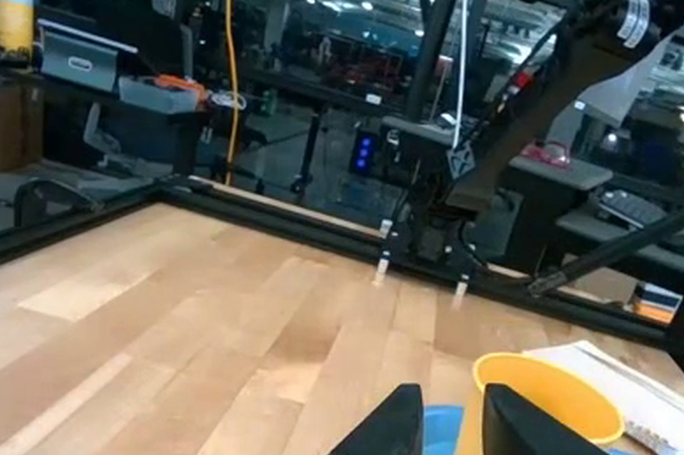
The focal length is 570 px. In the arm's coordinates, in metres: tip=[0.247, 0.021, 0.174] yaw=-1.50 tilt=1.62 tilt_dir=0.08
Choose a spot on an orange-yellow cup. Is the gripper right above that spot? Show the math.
Orange-yellow cup: pixel (545, 383)
Spot straight below the gripper: below the picture
Error right in the picture ≈ 0.103 m
Error up in the picture ≈ 0.217 m
Picture right, in the arm's axes = (cos(yaw), sin(yaw)) = (cos(-1.50), sin(-1.50)) = (0.071, -0.997)
Picture up, in the arm's axes = (-sin(yaw), cos(yaw)) = (0.997, 0.071)
Move = error right · picture right + error up · picture up = 0.103 · (0.071, -0.997) + 0.217 · (0.997, 0.071) = (0.224, -0.087) m
Target = tip + move = (0.247, 0.021) + (0.224, -0.087) = (0.471, -0.066) m
Length of the move = √(0.224² + (-0.087)²) = 0.240 m
Lined up (within 0.02 m)? 0.240 ≥ 0.02, so no
